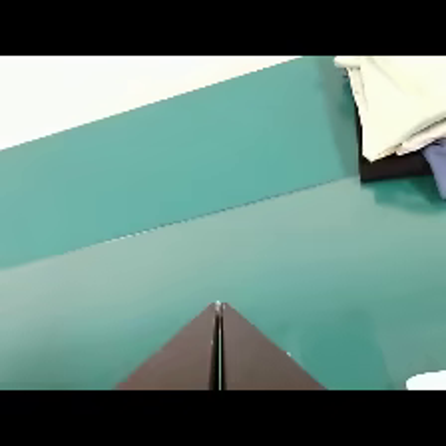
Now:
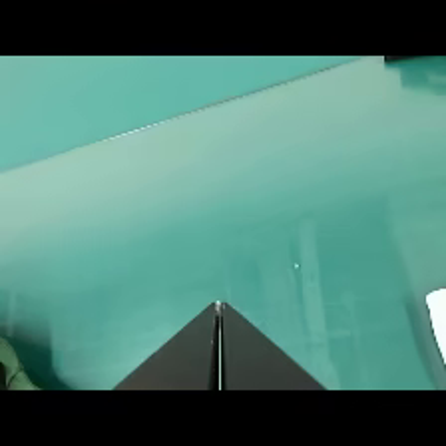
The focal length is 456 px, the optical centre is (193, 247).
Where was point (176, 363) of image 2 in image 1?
on the gripper
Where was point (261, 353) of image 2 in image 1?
on the gripper
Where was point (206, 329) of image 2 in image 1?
on the gripper
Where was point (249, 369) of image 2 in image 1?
on the gripper
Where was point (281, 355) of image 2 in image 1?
on the gripper
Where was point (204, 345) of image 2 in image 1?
on the gripper
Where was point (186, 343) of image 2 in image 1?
on the gripper
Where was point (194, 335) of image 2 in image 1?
on the gripper
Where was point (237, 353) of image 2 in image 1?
on the gripper
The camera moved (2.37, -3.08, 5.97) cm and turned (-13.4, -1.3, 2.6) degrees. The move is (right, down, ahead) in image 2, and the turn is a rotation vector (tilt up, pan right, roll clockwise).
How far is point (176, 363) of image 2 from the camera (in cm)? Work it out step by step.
In image 1: it moves with the camera, so can't triangulate
Estimated depth: about 11.7 cm
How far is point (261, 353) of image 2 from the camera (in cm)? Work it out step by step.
In image 1: it moves with the camera, so can't triangulate
Estimated depth: about 12.3 cm
